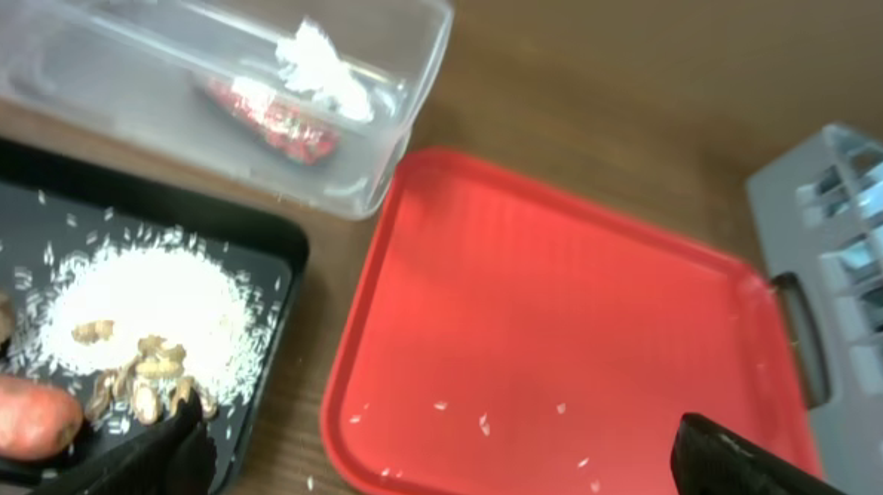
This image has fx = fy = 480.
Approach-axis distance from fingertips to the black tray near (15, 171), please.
9 inches more.
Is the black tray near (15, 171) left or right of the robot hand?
My answer: left.
